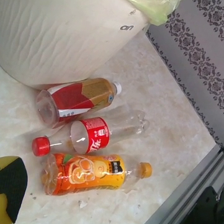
Question: Are the gripper fingertips closer than 74 centimetres to the bottles near 90,135?
Answer: Yes.

